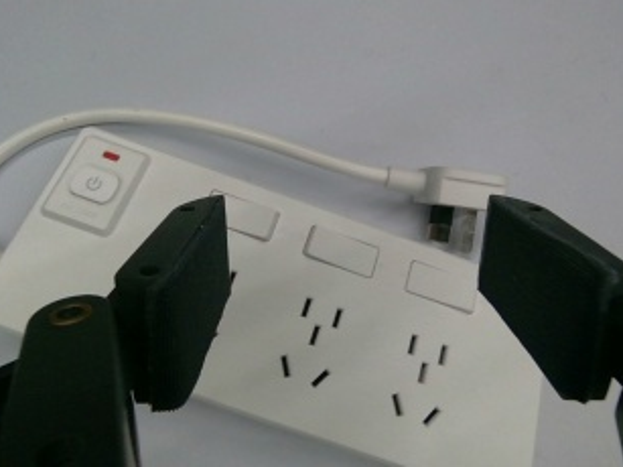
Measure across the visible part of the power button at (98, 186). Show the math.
True size ≈ 1.7 cm
Endpoints: (74, 177), (114, 192)
Apparent size = √((114 − 74)² + (192 − 177)²) = 43 px
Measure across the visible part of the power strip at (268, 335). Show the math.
True size ≈ 8.2 cm
Endpoints: (242, 411), (313, 208)
Apparent size = √((313 − 242)² + (411 − 208)²) = 215 px
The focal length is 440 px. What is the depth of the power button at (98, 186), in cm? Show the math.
Depth = focal length × true size / apparent size = 440 × 1.7 / 43 = 17.4 cm
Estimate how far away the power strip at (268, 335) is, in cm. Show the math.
Depth = focal length × true size / apparent size = 440 × 8.2 / 215 = 16.8 cm
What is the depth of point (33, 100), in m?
0.210
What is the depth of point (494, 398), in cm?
16.9
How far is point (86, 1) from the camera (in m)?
0.231
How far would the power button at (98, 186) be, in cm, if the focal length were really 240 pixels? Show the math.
Depth = focal length × true size / apparent size = 240 × 1.7 / 43 = 9.5 cm
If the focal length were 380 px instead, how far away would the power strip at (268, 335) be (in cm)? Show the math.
Depth = focal length × true size / apparent size = 380 × 8.2 / 215 = 14.5 cm
